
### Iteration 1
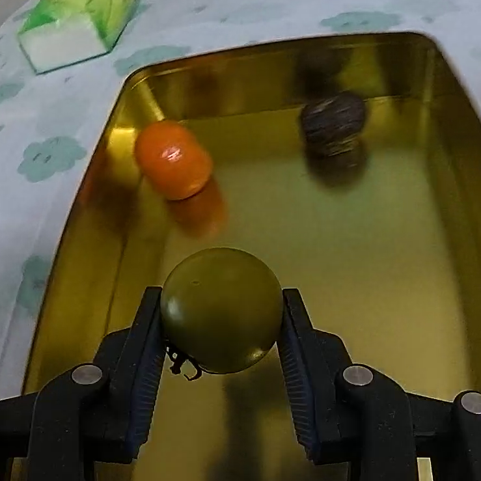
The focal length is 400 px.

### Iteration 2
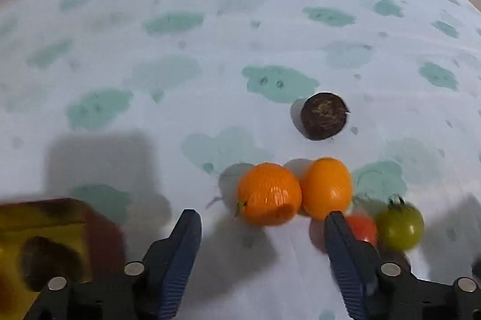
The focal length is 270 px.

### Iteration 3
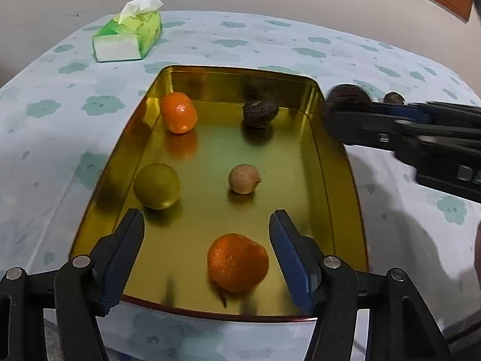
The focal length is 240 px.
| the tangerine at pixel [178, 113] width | 1.3 inches. |
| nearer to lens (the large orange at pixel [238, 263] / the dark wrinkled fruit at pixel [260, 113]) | The large orange. |
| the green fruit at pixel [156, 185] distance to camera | 6.9 inches. |
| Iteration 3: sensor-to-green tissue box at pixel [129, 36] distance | 14.4 inches. |
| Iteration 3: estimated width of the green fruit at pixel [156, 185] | 1.4 inches. |
